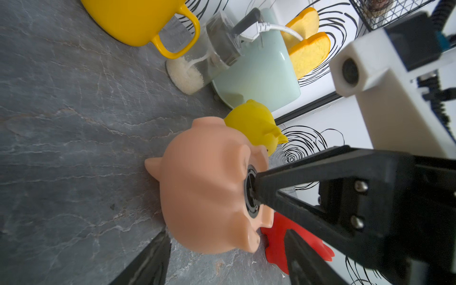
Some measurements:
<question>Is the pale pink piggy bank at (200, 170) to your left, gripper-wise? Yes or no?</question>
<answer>Yes</answer>
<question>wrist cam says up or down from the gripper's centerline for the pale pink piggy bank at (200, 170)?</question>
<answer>Up</answer>
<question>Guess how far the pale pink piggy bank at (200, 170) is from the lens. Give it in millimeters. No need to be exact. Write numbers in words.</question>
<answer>One hundred nineteen millimetres</answer>
